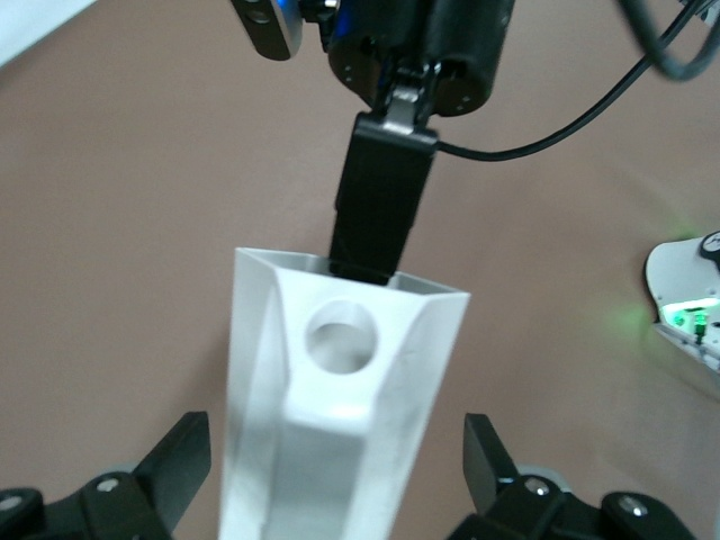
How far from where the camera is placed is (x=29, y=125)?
0.547 metres

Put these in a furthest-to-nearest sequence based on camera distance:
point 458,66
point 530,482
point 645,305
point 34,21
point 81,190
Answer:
point 645,305
point 34,21
point 81,190
point 458,66
point 530,482

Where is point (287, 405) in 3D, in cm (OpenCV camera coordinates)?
(-3.1, 5.3, 17.6)

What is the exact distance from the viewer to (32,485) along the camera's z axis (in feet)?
1.474

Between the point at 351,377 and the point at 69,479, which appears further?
the point at 69,479

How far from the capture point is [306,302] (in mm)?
187

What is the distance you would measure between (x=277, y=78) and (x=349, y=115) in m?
0.122

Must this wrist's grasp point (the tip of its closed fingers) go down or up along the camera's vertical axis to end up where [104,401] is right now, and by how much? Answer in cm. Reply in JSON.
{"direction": "down", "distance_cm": 8.0}

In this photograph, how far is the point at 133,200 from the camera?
555 mm

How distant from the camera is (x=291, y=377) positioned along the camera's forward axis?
0.179 meters

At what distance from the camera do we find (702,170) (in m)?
0.851

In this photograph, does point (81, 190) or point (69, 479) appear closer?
point (69, 479)

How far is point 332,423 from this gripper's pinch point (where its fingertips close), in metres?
0.013

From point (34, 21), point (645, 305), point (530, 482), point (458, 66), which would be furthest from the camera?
point (645, 305)

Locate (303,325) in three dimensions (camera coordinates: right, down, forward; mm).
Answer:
(-25, 21, 185)

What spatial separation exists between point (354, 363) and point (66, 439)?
17.54 inches

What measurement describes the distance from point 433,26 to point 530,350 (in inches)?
21.44

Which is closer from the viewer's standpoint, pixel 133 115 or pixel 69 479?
pixel 69 479

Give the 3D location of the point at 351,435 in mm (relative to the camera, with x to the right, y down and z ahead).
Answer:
(-5, 66, 179)

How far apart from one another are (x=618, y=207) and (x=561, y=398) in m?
0.365

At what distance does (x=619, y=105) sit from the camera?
2.757 feet

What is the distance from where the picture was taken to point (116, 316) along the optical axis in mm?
514

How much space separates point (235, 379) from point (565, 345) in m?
0.572

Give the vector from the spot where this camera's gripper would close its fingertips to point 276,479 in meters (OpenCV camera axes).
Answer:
(-0.028, 0.028, 0.027)

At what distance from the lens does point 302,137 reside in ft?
2.106

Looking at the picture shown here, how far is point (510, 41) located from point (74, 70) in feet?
2.365

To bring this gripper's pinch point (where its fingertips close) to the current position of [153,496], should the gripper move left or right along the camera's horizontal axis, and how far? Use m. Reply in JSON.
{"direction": "left", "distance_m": 0.044}
